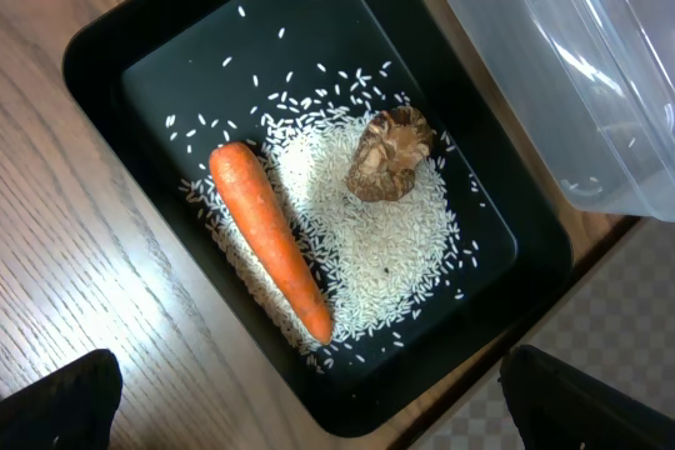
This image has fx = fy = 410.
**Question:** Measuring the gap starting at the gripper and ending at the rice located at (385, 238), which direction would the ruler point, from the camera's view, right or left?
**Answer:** right

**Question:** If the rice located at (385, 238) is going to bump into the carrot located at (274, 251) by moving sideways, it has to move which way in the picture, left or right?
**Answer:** left

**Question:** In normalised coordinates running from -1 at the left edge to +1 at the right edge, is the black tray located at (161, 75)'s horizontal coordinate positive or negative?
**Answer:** negative

